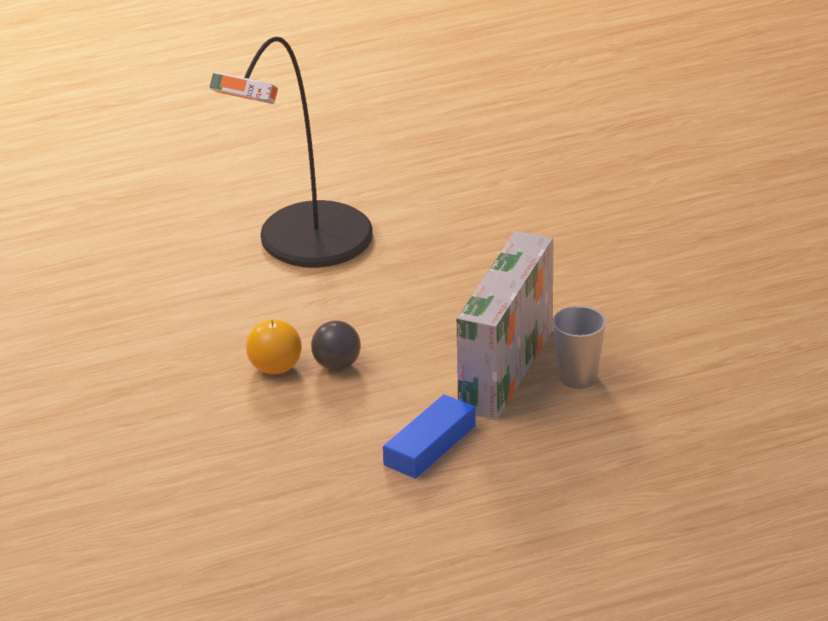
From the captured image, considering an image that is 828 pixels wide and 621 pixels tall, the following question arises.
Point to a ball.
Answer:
(335,345)

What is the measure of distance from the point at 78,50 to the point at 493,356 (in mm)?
1251

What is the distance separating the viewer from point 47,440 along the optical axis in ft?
12.474

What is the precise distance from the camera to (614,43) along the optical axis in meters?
4.667

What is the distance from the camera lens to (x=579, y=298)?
4052mm

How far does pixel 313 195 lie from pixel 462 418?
541mm

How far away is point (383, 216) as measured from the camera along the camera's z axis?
167.16 inches

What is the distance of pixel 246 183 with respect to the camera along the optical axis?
4332mm

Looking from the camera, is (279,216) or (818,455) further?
(279,216)

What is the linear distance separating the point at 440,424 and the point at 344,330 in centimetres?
22.4

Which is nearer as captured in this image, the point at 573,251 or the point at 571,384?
the point at 571,384

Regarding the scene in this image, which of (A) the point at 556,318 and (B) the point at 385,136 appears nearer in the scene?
(A) the point at 556,318

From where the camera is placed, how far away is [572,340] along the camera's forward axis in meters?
3.814

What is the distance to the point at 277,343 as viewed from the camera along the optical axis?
12.699 ft

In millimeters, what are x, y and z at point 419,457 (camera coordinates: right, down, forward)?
(7, 195, 3702)

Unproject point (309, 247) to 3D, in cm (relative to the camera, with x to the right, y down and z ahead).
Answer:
(-15.5, -9.3, 414.5)

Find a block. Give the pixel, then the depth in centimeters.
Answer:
(429, 435), 373.3 centimeters

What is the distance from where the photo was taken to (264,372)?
3898 mm

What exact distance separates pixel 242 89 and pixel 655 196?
76.0 cm
